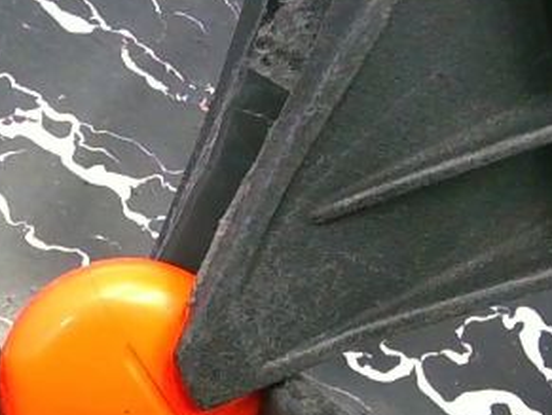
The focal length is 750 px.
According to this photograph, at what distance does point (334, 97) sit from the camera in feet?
0.374

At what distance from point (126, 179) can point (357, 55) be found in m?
0.201

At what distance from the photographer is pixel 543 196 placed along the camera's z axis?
0.431 ft

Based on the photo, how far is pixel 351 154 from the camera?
120mm

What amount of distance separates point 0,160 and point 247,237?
7.77 inches

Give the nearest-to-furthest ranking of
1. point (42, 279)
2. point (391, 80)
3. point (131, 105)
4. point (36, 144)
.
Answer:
point (391, 80)
point (42, 279)
point (36, 144)
point (131, 105)

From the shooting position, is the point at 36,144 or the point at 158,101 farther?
the point at 158,101

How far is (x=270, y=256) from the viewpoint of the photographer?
12.0 centimetres

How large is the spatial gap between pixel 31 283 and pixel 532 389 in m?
0.209

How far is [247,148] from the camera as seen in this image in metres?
0.145

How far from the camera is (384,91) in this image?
0.119 m

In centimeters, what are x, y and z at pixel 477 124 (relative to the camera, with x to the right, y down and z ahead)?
(3.1, -1.3, 12.5)

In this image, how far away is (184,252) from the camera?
14.5 cm

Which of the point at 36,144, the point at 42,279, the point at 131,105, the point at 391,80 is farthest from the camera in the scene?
the point at 131,105

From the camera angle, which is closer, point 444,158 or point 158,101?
point 444,158

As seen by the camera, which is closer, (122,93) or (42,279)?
(42,279)

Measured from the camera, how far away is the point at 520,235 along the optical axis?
131mm

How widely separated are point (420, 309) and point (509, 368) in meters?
0.219

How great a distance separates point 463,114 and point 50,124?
212 mm

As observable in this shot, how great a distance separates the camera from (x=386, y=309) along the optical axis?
12.7 centimetres

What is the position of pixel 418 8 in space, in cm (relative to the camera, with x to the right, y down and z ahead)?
(2.0, -2.9, 11.7)

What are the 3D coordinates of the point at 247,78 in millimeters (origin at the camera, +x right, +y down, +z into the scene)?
(-6, -24, 144)

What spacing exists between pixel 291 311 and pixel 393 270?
1.8 centimetres
